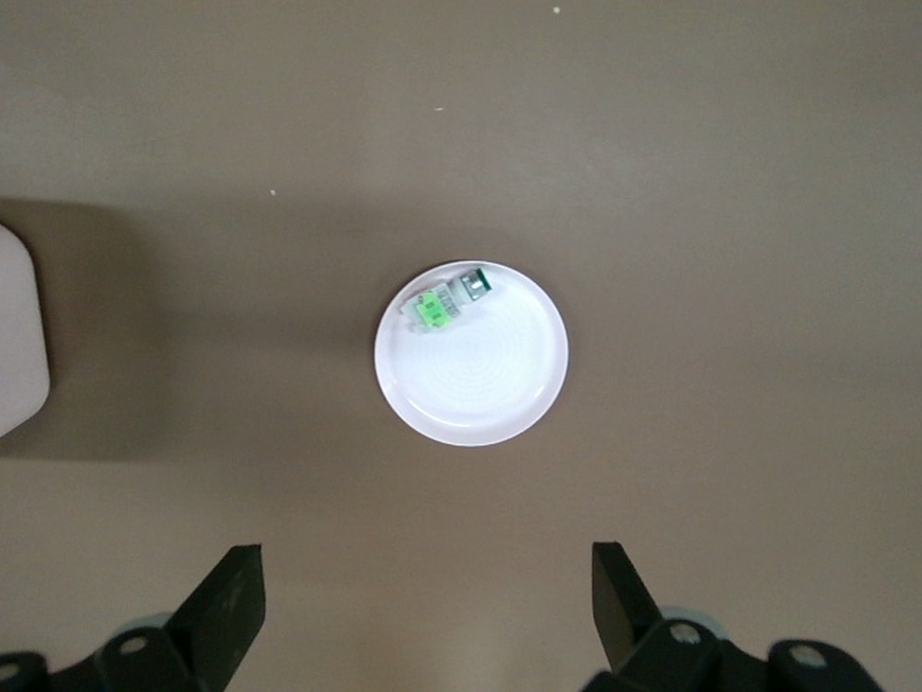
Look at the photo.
### How far must I push the gripper forward so the fingertips line up with the plate located at [471, 382]?
(a) 0.395 metres (b) 0.742 metres
(a)

### Is the robot's tool lined up with the plate located at [471, 382], allowing 0.02 metres of error?
(a) No (b) Yes
(a)

